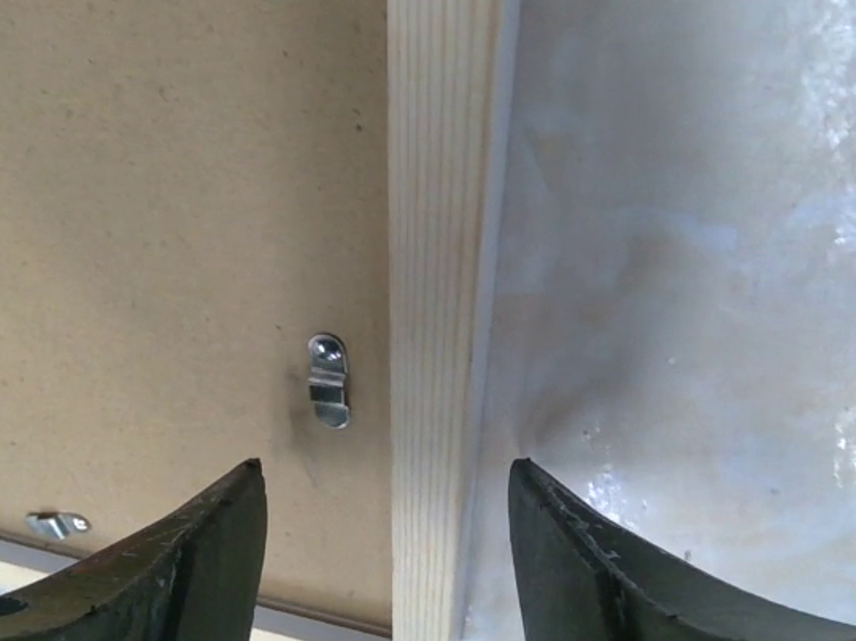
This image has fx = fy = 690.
[request] Align with the small metal clip at pixel (x=327, y=354): left or right?
[reply] left
[request] From the wrist camera view, how far is the wooden strip at pixel (x=448, y=26) from the fingertips?
[reply] 8.8 cm
[request] Measured only along the gripper's pointing direction, how far away from the fingertips is the small metal clip at pixel (x=327, y=354)?
[reply] 1.4 cm
